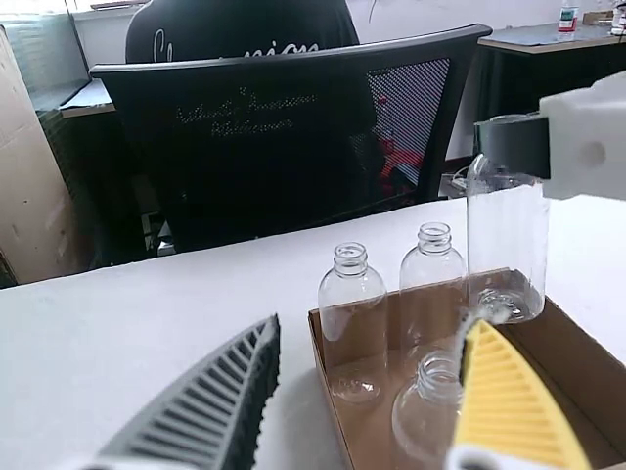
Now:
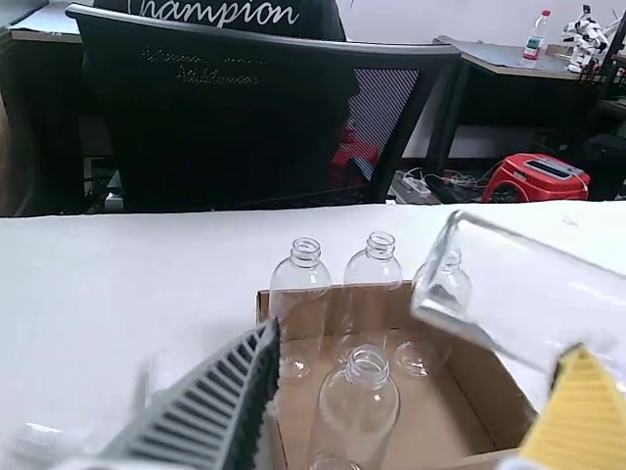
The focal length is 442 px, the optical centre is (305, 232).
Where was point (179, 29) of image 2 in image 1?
[198, 68]
